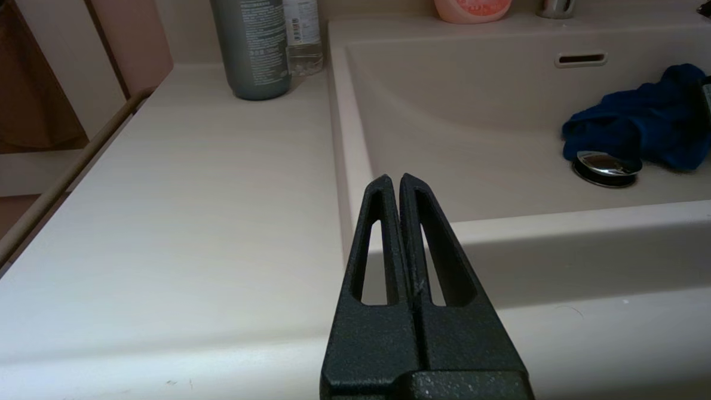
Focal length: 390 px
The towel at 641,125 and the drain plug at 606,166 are 2.3 inches apart.
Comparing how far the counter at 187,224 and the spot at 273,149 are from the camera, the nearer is the counter at 187,224.
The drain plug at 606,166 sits 16.5 inches from the camera.
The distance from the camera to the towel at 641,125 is 16.3 inches.
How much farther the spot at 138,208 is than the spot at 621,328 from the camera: 3.5 inches.
